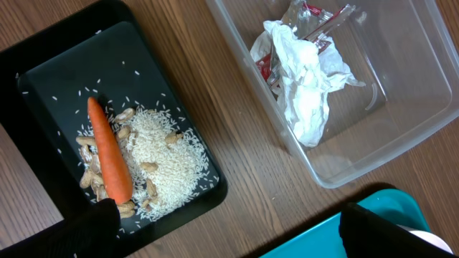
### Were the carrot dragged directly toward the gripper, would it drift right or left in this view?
Right

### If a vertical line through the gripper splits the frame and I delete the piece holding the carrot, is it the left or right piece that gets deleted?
Left

